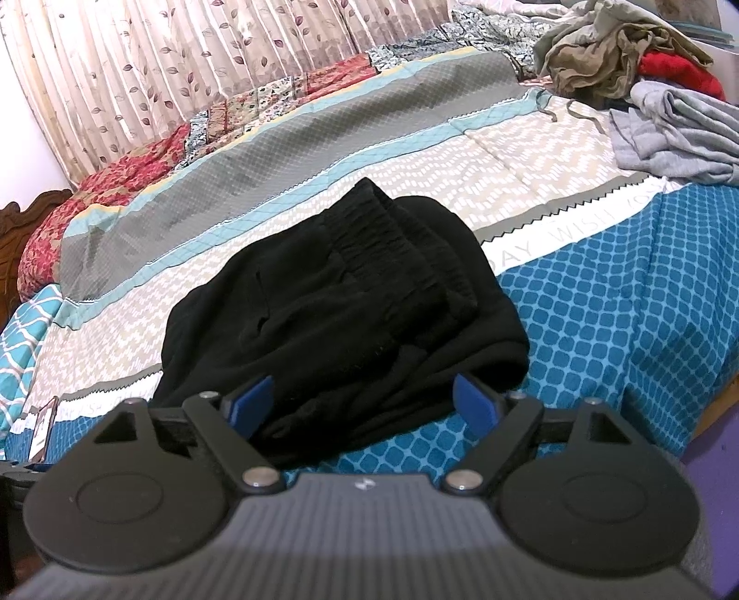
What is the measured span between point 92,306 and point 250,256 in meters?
0.721

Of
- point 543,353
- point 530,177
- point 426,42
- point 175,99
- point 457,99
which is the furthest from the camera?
point 175,99

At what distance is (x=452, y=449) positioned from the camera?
0.576ft

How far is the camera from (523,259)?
236 mm

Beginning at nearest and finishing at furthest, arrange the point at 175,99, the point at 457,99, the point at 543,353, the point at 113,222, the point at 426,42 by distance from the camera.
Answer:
the point at 543,353, the point at 457,99, the point at 113,222, the point at 426,42, the point at 175,99

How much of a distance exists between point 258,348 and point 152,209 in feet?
2.551

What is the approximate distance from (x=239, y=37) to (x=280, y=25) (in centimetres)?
17.2

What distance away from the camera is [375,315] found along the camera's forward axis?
189 millimetres

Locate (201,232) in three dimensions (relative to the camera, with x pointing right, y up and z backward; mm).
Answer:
(-327, 128, -641)

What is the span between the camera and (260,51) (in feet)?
3.604

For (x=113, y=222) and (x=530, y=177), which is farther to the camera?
(x=113, y=222)

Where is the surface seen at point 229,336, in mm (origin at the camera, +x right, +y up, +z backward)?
(-95, -29, -233)

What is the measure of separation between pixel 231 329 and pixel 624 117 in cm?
50.9

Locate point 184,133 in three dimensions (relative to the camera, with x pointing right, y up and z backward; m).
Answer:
(-0.634, 0.581, -1.014)

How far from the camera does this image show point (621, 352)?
0.154m

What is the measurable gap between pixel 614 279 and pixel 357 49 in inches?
55.89

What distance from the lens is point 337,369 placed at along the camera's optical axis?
0.179 metres

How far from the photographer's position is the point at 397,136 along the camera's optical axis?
572 mm

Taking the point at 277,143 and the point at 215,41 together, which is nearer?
the point at 277,143

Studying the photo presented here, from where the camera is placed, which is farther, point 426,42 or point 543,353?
point 426,42

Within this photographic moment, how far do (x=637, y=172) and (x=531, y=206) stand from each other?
13.9 centimetres

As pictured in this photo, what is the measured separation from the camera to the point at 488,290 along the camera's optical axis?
8.23 inches

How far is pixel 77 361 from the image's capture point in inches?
18.09
